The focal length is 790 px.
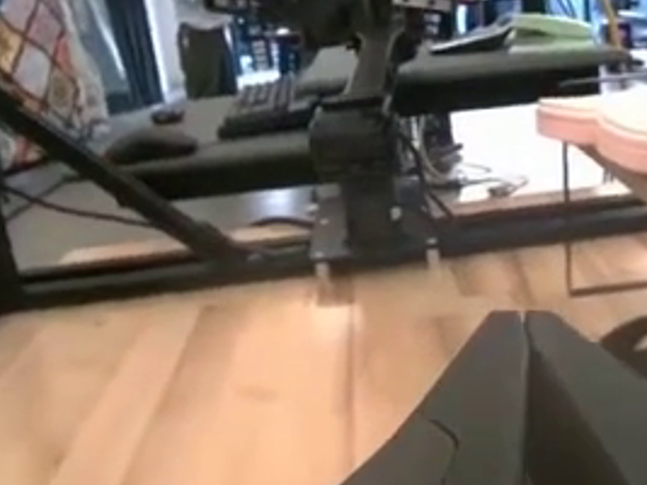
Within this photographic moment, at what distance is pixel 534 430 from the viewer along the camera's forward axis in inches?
3.45

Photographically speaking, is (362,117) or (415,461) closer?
(415,461)

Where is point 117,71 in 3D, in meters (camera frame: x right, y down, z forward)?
(-1.252, -1.070, 5.146)

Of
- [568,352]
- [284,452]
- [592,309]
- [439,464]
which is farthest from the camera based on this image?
[592,309]

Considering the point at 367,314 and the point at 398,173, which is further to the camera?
the point at 398,173

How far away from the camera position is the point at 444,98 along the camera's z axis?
106.5cm

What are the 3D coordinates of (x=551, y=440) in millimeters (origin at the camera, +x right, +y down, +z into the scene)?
(25, 22, 86)

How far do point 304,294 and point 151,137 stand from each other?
1.529 feet

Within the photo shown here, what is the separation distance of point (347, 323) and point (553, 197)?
33.0cm

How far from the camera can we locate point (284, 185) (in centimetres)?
110.2

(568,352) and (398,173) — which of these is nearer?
(568,352)

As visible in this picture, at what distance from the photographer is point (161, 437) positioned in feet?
1.797

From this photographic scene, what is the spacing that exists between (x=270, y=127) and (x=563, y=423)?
1125 mm

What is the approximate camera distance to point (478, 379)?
0.082 meters

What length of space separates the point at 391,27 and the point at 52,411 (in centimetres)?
36.9

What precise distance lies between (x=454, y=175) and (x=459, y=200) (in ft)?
0.374

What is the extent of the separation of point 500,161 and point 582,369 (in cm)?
100.0

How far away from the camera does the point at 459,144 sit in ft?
3.717

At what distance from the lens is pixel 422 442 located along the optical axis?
6.9 centimetres

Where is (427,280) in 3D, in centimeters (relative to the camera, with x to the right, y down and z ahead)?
(9.9, 3.5, 73.8)

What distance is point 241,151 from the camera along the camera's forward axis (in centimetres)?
110.7

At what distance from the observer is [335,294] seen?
0.740 m

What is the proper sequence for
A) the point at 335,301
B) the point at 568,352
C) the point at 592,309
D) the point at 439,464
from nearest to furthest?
the point at 439,464 → the point at 568,352 → the point at 592,309 → the point at 335,301
